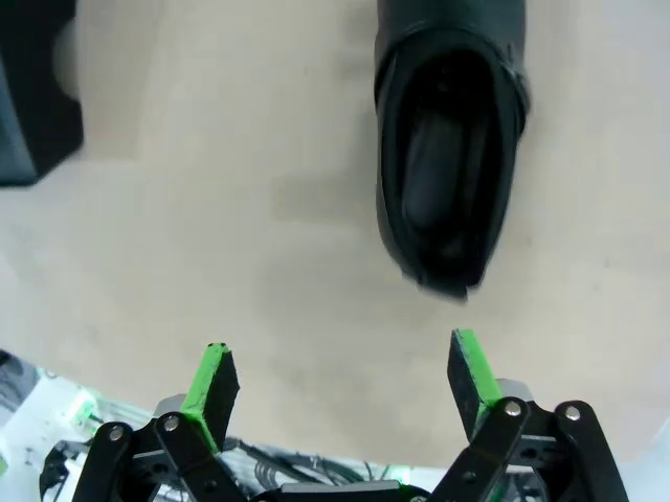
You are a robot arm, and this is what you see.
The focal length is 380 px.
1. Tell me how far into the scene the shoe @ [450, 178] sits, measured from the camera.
15.9 cm
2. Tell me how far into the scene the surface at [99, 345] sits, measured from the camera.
38.7 cm
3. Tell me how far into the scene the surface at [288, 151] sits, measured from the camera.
25.6 cm
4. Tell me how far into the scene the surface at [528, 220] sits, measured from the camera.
24.9 cm
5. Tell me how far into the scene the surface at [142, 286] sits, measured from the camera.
33.2 cm
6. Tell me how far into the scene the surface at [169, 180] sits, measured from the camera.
27.9 cm
